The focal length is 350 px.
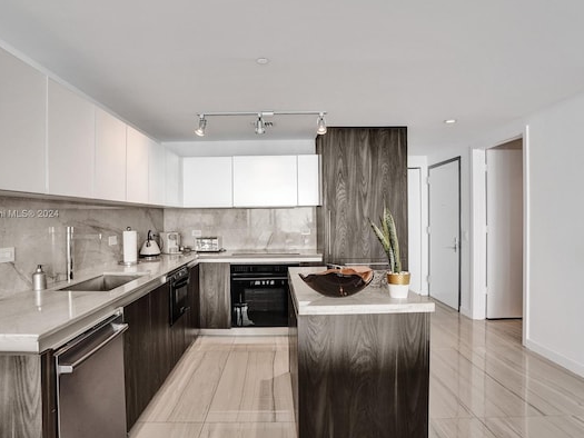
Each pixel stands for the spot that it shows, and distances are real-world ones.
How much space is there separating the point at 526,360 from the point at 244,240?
3.28 m

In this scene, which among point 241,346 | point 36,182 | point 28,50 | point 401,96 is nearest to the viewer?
point 36,182

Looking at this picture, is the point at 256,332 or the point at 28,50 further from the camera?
the point at 256,332

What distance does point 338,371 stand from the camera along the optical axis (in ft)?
5.99

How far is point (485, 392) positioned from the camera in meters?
2.77

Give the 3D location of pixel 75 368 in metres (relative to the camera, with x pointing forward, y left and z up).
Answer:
(1.49, 0.96, -0.66)

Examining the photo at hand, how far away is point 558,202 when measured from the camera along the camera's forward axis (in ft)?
11.0

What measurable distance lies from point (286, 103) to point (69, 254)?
2132 mm

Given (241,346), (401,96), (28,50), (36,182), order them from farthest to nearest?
(241,346) → (401,96) → (28,50) → (36,182)

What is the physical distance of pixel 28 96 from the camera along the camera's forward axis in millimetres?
1636

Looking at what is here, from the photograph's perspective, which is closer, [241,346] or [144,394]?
[144,394]

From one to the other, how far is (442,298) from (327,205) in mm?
2749

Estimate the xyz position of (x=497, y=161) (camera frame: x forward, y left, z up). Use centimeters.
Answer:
(465, -265, 74)

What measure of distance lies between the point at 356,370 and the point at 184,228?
134 inches

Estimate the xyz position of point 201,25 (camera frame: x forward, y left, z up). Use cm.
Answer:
(181, 48, 103)

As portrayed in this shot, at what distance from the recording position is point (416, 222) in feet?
19.3

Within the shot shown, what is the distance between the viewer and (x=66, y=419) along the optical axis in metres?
1.46

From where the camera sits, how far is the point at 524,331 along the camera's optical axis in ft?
12.5

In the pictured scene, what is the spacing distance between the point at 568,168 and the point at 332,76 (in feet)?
7.67

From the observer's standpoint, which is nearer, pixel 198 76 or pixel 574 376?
pixel 198 76

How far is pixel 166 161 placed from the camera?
3779mm

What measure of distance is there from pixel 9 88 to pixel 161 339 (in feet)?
6.32

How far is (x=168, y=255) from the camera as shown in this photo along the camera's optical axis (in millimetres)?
4138
